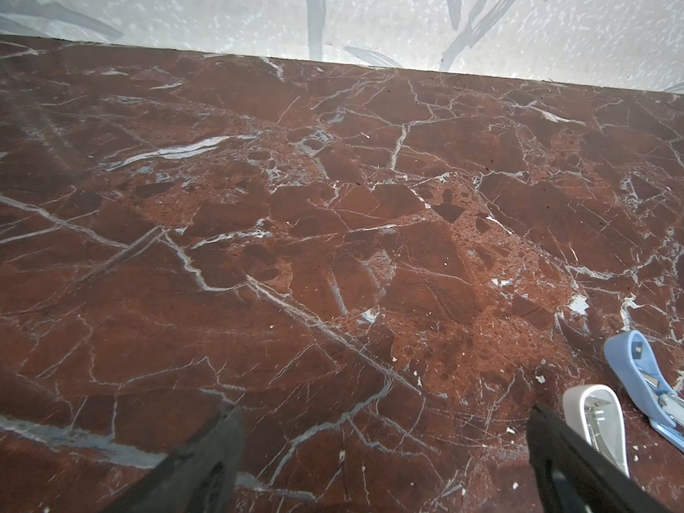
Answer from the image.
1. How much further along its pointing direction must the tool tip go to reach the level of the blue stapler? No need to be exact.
2 inches.
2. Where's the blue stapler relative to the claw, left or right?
Right.
